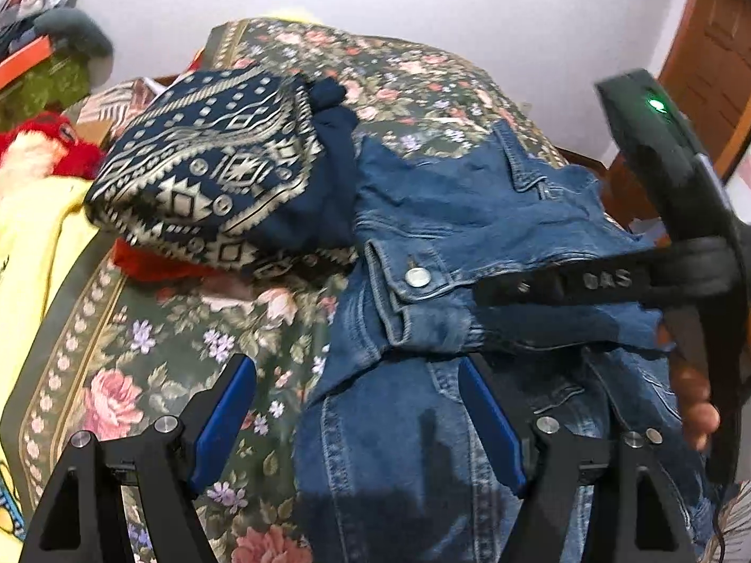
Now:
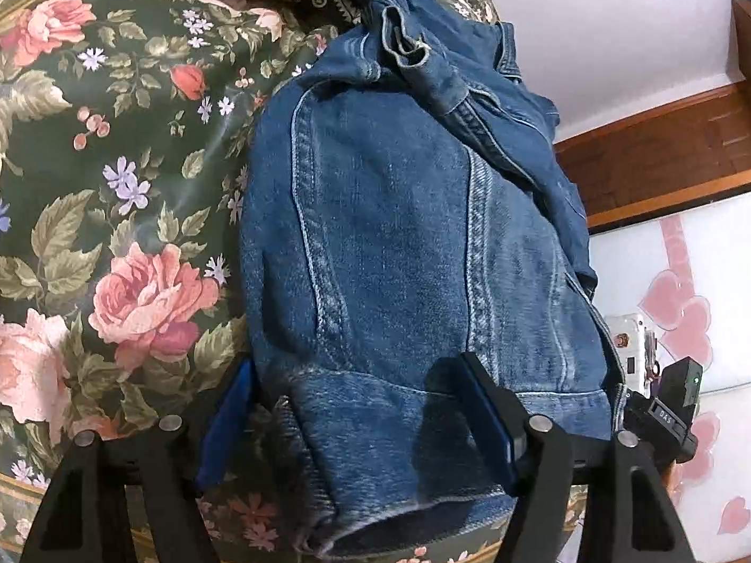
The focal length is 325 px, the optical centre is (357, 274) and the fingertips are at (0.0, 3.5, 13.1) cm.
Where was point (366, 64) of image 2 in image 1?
[363, 353]
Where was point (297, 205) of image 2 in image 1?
[335, 514]
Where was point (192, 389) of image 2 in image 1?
out of view
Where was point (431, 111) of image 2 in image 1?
[442, 355]
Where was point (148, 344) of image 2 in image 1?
out of view
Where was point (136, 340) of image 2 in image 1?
out of view
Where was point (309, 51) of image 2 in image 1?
[323, 325]
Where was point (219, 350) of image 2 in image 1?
out of view
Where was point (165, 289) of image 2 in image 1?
[277, 554]
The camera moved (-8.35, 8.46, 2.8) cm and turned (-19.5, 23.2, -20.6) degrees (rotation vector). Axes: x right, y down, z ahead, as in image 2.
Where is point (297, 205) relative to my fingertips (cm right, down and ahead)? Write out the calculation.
Match in image 1: (335, 514)
Lens distortion: too large to triangulate
Depth by eye ≈ 12.3 cm
Right of the camera = (x - centre x) · depth / focal length = (297 - 357) · 12.3 / 325 = -2.3 cm
Down from the camera = (y - centre y) · depth / focal length = (205 - 274) · 12.3 / 325 = -2.6 cm
From the fingertips = (right, down, depth) - fingertips = (-2.3, -2.6, 12.3) - (0.0, 3.5, 13.1) = (-2.3, -6.1, -0.8) cm
If I closed now, would that point be between the fingertips? no
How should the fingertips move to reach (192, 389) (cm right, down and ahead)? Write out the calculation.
Match in image 1: out of view, so can't triangulate
Depth by eye ≈ 11.5 cm
Right of the camera ≈ -6.8 cm
Down from the camera ≈ 4.8 cm
From the fingertips = (right, down, depth) - fingertips = (-6.8, 4.8, 11.5) - (0.0, 3.5, 13.1) = (-6.8, 1.3, -1.6) cm
If I closed now, would that point be between the fingertips? no
